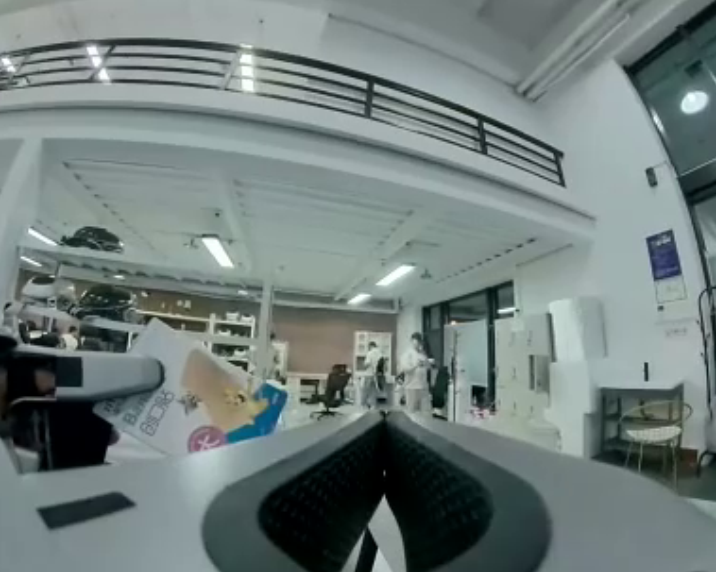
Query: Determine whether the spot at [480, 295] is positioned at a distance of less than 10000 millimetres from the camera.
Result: yep
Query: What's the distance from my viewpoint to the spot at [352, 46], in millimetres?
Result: around 2583 millimetres
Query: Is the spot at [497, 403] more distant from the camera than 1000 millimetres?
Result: yep
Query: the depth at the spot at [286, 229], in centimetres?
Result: around 348.1 centimetres
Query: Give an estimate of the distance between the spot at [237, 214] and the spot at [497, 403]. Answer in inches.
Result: around 148.9 inches
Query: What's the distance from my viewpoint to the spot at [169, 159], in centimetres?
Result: around 176.3 centimetres
